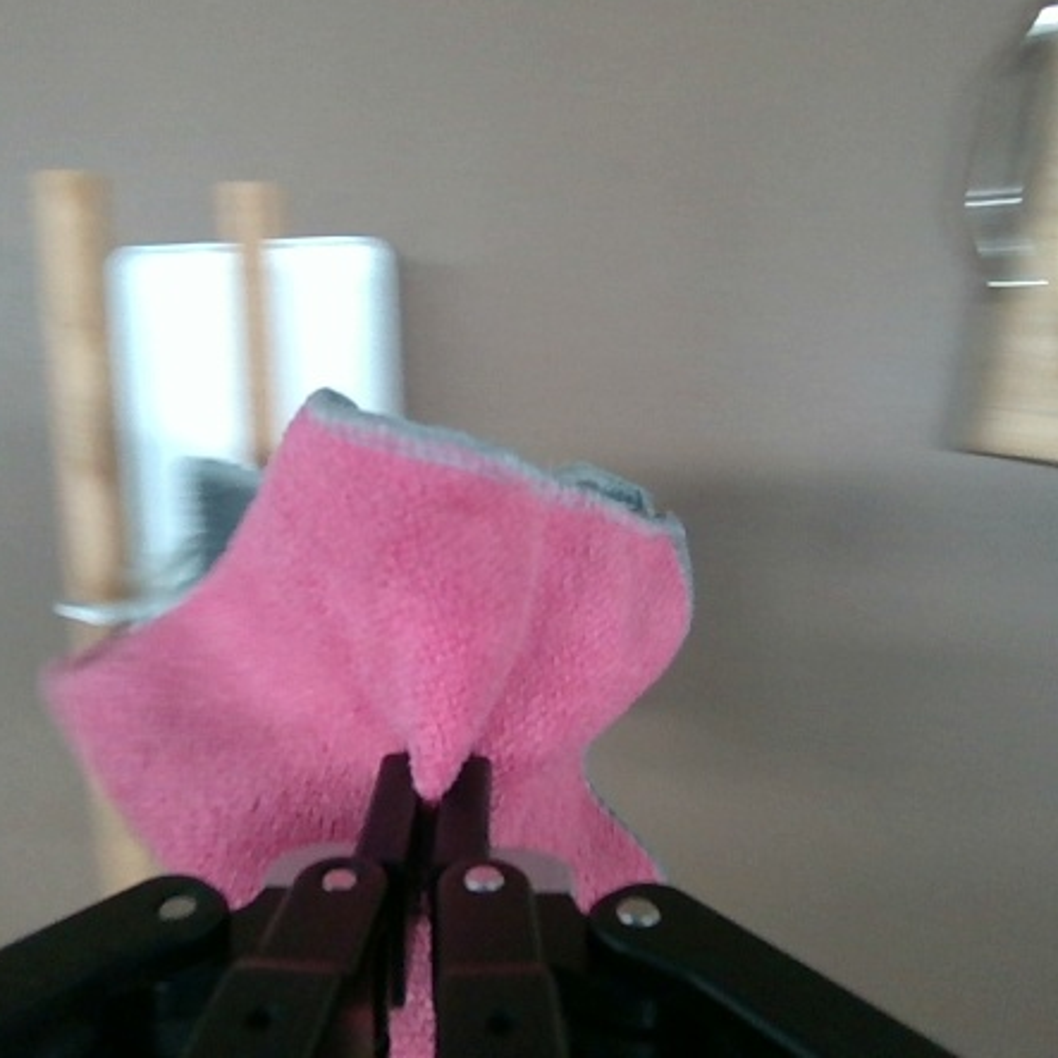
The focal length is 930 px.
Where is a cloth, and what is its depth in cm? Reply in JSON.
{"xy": [433, 598], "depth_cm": 15.2}
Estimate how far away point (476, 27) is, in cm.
36.5
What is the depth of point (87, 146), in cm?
37.1
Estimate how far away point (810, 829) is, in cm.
39.8
